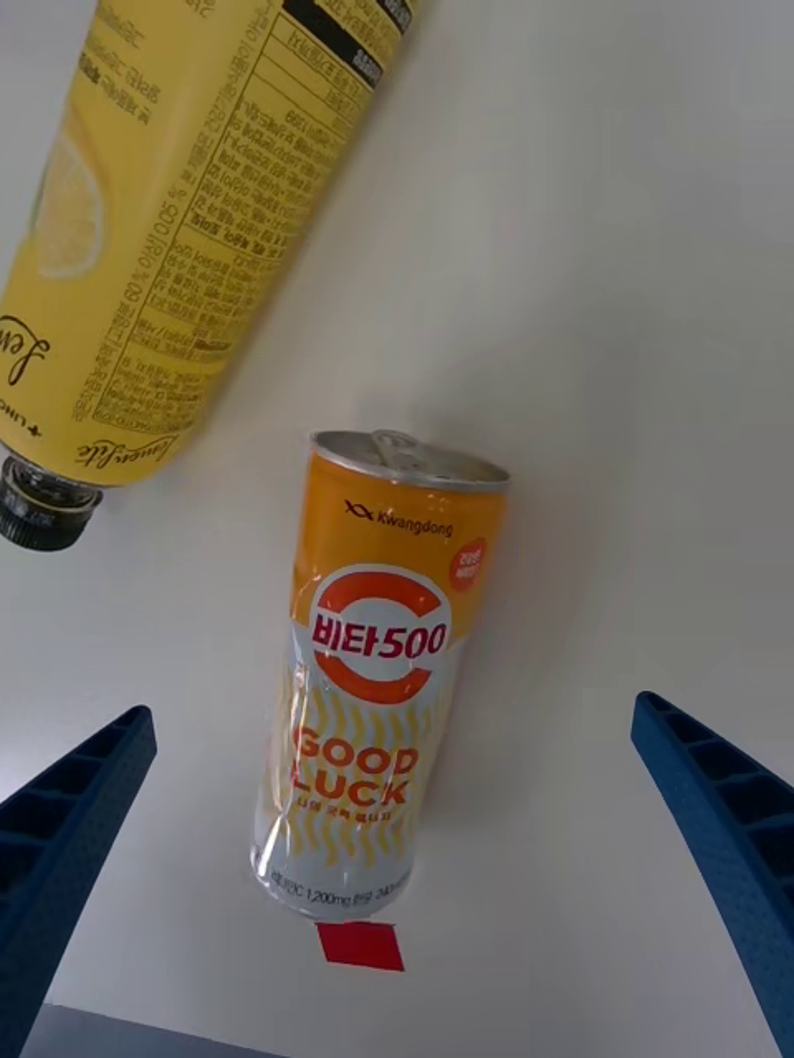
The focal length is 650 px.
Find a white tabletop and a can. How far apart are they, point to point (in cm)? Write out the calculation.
White tabletop: at (629, 331), depth ~ 16.4 cm
Can: at (377, 670), depth ~ 15.6 cm
Difference in the image plane ~ 10.5 cm
Depth difference = 16.4 - 15.6 = 0.8 cm
Distance = sqrt(difference in the image plane**2 + depth difference**2) = sqrt(10.5**2 + 0.8**2) = 10.5 cm
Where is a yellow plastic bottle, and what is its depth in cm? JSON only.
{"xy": [182, 215], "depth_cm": 15.4}
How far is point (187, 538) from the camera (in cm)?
24.4
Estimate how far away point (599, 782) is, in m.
0.189
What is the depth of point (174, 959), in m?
0.295
